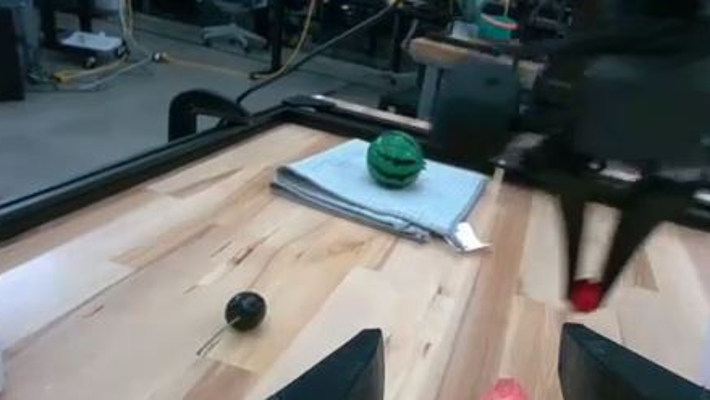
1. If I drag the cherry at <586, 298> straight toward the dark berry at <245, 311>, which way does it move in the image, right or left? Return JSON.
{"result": "left"}
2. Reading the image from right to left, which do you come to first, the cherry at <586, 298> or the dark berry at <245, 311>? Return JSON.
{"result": "the cherry"}
